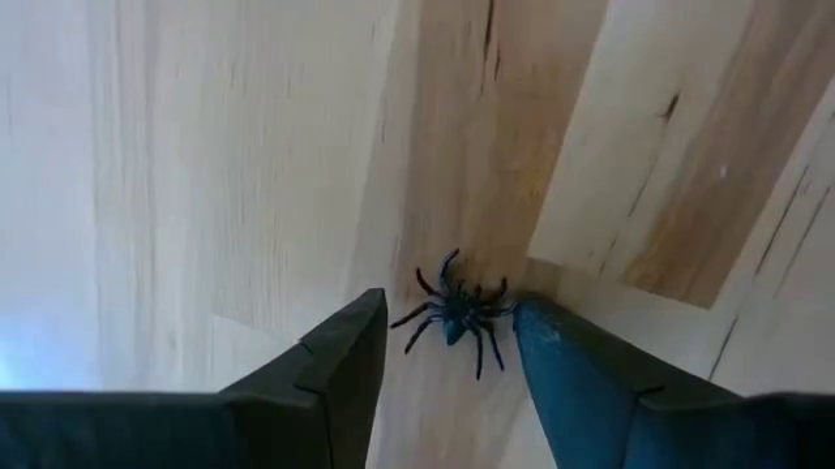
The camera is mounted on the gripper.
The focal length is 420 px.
Query: How far is the spiky black plastic spider near (455,313) from where the picture was taken (inches)? Use a full sentence.
Result: The range from the camera to the spiky black plastic spider near (455,313) is 4.1 in.
